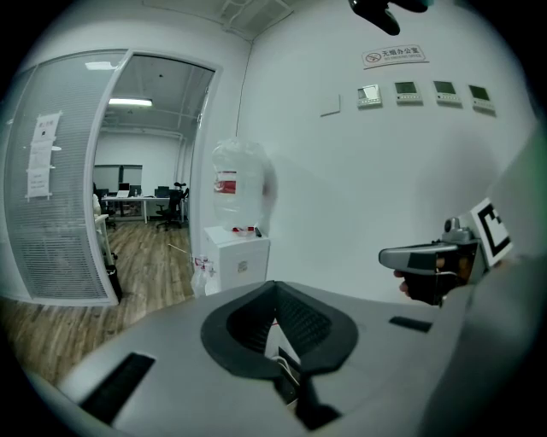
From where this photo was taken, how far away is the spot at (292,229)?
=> 22.8 in.
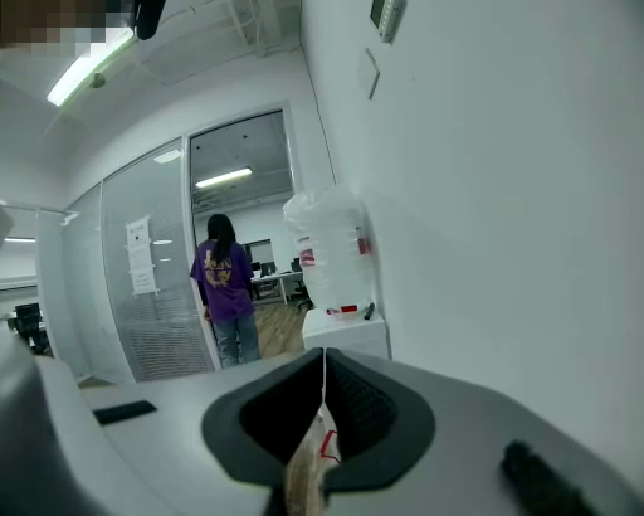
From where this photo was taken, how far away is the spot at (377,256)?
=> 23.2 in.
